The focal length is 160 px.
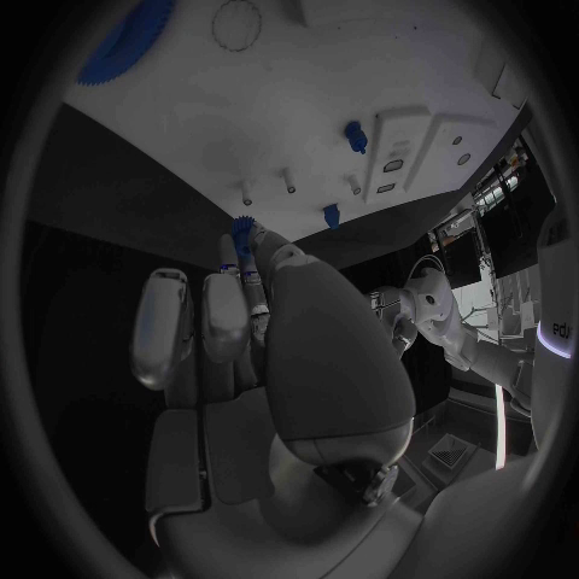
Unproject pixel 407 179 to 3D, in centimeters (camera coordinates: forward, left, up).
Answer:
(16.0, -16.0, 11.5)

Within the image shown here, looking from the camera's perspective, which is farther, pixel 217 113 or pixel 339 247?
pixel 339 247

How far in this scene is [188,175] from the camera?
0.105 m

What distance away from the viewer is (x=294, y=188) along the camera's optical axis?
0.131 m

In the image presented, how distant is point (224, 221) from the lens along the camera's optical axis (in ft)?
0.598

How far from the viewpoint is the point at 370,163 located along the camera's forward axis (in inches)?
5.22

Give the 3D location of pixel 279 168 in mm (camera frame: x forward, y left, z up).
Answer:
(129, 6, 85)

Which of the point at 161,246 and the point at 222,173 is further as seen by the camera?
the point at 161,246

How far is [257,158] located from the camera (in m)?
0.114

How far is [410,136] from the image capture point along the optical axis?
0.095 metres

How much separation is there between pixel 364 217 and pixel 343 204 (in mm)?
80

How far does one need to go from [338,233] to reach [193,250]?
0.839ft

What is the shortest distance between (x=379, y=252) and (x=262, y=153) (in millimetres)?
542

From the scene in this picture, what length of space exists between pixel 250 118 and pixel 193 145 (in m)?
0.042

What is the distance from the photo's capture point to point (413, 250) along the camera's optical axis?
1.166 metres

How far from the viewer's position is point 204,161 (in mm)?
99

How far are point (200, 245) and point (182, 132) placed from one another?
0.156m

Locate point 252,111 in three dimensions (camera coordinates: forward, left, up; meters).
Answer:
(0.078, 0.021, 0.089)

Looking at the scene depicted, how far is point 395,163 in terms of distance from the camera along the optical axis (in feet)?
0.416

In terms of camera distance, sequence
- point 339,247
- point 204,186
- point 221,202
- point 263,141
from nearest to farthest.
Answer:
1. point 263,141
2. point 204,186
3. point 221,202
4. point 339,247

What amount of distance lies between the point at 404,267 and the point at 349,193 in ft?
4.596

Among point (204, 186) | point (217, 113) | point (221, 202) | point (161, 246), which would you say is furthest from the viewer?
point (161, 246)

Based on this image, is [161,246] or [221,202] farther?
[161,246]
